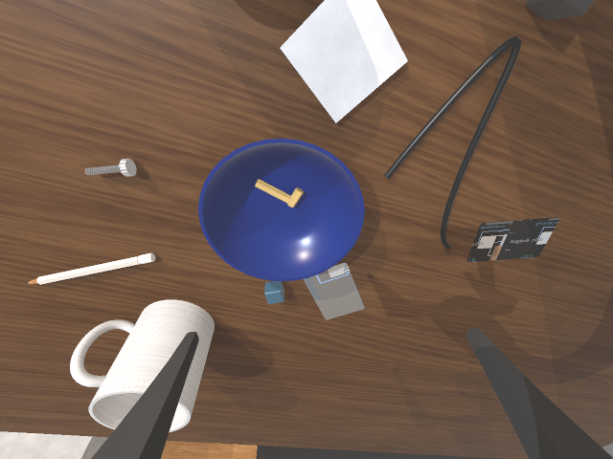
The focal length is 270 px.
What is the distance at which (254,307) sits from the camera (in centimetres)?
33.2

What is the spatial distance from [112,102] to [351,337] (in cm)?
37.0

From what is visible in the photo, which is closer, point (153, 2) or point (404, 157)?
point (153, 2)

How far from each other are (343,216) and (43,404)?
1.869 feet

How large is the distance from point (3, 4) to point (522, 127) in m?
0.385

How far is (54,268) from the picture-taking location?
281mm

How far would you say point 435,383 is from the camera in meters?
0.467

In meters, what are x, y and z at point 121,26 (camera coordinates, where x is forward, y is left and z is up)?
(0.176, 0.123, 0.135)

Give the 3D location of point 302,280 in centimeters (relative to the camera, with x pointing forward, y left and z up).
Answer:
(31.2, 0.5, -6.0)

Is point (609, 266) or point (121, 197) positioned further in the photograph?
point (609, 266)

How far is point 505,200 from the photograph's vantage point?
0.881 ft

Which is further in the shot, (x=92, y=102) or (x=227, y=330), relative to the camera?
(x=227, y=330)

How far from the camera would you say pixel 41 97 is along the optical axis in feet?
0.641

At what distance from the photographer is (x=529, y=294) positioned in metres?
0.350

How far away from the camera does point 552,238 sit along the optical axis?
0.984 ft

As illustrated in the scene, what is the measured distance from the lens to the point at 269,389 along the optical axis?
1.456ft

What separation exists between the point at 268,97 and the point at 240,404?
490mm
